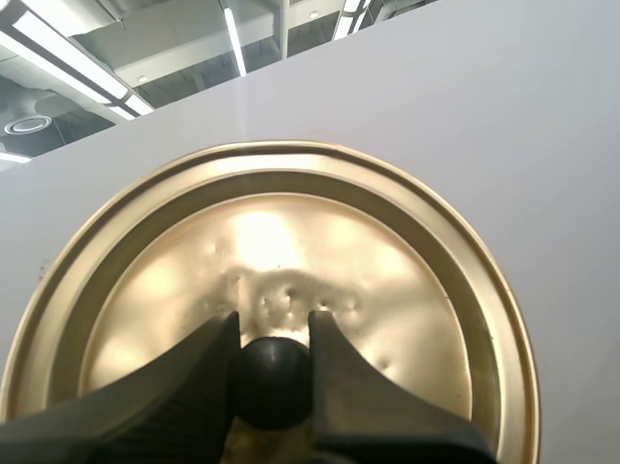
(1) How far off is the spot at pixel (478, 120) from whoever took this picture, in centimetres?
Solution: 35.6 cm.
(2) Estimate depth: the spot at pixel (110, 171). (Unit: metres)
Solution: Its depth is about 0.335 m.
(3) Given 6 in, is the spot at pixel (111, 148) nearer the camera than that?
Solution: no
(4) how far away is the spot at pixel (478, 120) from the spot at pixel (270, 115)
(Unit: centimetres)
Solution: About 19.1 cm apart.
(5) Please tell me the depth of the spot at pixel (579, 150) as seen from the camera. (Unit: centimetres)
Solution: It's about 33.7 cm away.
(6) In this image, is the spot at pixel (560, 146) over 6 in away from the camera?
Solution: yes
